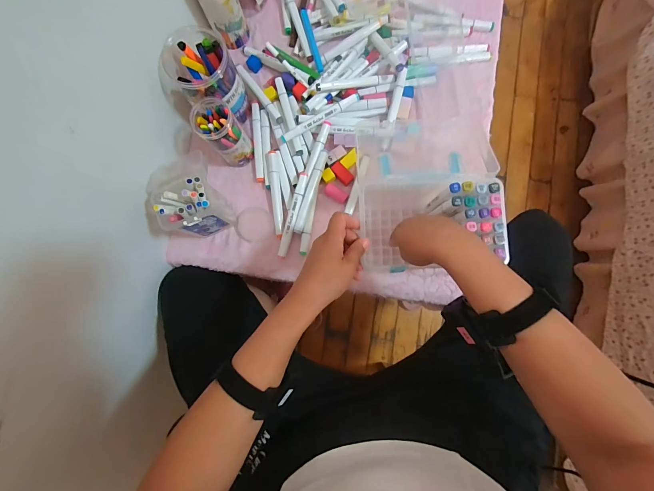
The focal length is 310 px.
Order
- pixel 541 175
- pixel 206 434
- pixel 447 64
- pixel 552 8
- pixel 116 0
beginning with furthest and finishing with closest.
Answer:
pixel 552 8 → pixel 541 175 → pixel 447 64 → pixel 116 0 → pixel 206 434

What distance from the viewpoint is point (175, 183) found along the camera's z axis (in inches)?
18.11

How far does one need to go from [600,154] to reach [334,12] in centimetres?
86.7

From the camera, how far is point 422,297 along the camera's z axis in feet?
1.786

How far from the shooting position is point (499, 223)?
0.392m

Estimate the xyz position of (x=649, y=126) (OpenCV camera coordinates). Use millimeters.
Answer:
(798, -295, 773)

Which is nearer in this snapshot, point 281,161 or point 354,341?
point 281,161

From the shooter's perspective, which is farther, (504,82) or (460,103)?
(504,82)

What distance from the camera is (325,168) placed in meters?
0.553

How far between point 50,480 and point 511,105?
1432mm

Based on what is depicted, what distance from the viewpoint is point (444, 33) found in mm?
585

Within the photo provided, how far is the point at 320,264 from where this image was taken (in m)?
0.363

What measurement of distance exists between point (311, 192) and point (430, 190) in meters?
0.202

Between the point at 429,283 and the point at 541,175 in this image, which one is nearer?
the point at 429,283

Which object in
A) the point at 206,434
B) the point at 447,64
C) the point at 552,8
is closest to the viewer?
the point at 206,434

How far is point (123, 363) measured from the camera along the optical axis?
50.5 centimetres

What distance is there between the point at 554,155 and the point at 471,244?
3.304 ft

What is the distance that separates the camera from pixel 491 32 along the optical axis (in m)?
0.591

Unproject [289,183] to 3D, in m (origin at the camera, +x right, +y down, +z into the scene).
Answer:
(-0.067, -0.112, 0.560)

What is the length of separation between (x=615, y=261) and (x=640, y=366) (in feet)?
0.834

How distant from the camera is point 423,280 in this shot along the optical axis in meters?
0.543

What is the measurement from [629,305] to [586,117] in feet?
2.139

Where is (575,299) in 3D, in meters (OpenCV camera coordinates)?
(0.753, 0.164, 0.947)
